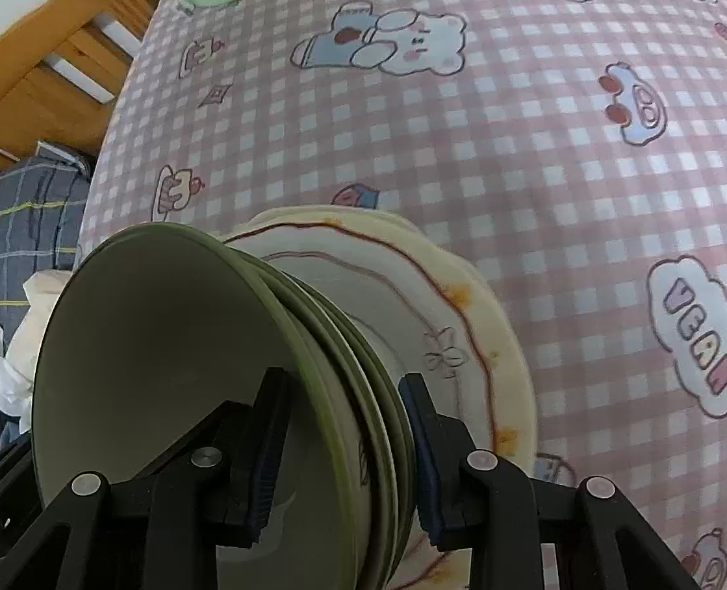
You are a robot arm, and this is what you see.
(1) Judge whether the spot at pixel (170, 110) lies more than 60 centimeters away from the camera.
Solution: No
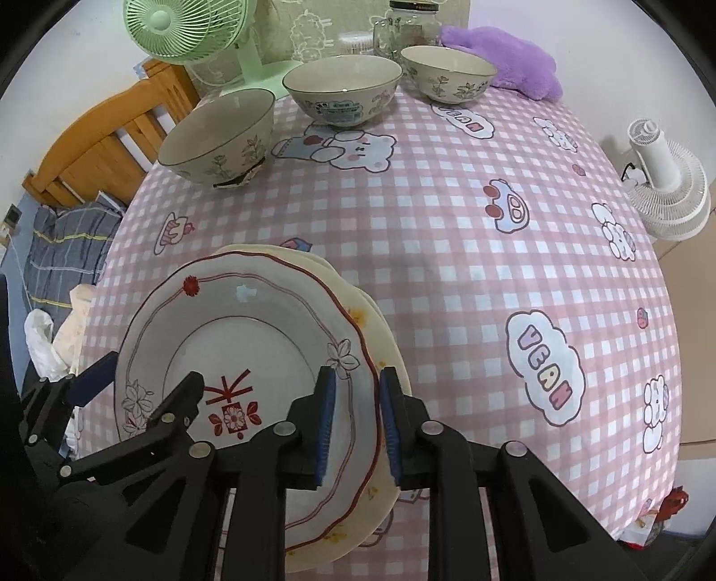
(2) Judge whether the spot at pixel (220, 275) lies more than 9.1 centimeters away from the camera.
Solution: Yes
